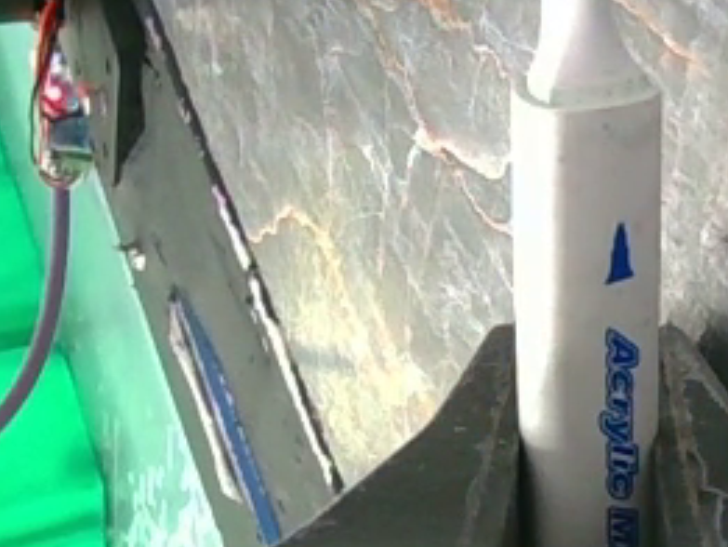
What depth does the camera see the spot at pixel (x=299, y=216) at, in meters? about 0.28 meters
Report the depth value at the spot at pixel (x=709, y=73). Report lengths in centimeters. about 13 centimeters
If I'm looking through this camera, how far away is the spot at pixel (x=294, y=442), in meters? about 0.32 meters
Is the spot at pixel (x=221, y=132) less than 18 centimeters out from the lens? no
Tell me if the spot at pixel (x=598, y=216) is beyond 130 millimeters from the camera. no
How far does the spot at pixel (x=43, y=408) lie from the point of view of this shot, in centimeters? about 66 centimeters
